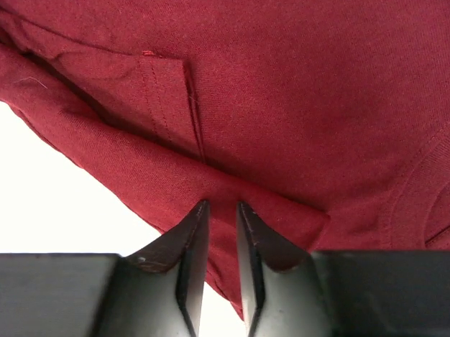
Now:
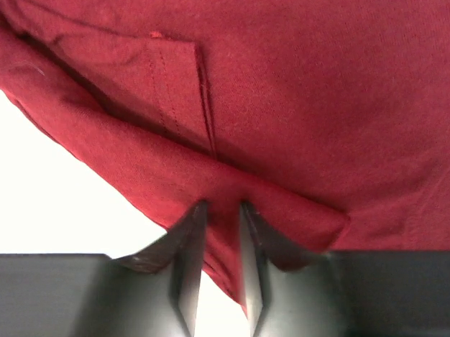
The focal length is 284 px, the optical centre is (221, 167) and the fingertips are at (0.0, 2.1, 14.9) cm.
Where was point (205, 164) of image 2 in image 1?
[196, 167]
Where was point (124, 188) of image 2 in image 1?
[120, 191]
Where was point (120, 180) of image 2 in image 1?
[116, 184]
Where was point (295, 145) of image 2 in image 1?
[277, 149]
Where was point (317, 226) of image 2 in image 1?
[300, 225]
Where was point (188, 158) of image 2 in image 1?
[179, 162]
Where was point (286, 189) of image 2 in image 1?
[270, 191]
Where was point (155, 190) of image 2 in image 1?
[150, 192]
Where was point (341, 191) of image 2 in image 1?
[319, 191]
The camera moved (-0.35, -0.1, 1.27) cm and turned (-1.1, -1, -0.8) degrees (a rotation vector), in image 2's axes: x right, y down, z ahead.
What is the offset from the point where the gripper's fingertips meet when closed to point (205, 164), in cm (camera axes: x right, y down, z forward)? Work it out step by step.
In image 1: (196, 167)
Lens distortion: small
Corrected for the turn = (196, 167) rotated by (1.1, 1, 0.8) degrees = (201, 161)
Disparity in x = 201 − 205 = -4 px, too small to triangulate
Depth ≈ 13.3 cm
Right of the camera = (x − centre x) × depth / focal length = (205 − 221) × 13.3 / 284 = -0.7 cm
Down from the camera = (y − centre y) × depth / focal length = (164 − 167) × 13.3 / 284 = -0.1 cm
From the fingertips = (right, down, depth) − fingertips = (-0.7, -0.1, 13.3) − (0.0, 2.1, 14.9) = (-0.7, -2.2, -1.6) cm
Is that point where the fingertips would close? no
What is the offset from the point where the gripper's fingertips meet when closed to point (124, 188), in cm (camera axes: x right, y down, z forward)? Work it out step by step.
In image 1: (120, 191)
Lens distortion: small
Corrected for the turn = (120, 191) rotated by (1.1, 1, 0.8) degrees = (125, 184)
Disparity in y = 184 − 188 = -4 px, too small to triangulate
Depth ≈ 14.3 cm
Right of the camera = (x − centre x) × depth / focal length = (124 − 221) × 14.3 / 284 = -4.9 cm
Down from the camera = (y − centre y) × depth / focal length = (188 − 167) × 14.3 / 284 = 1.1 cm
From the fingertips = (right, down, depth) − fingertips = (-4.9, 1.1, 14.3) − (0.0, 2.1, 14.9) = (-4.9, -1.0, -0.6) cm
Is that point where the fingertips would close? maybe
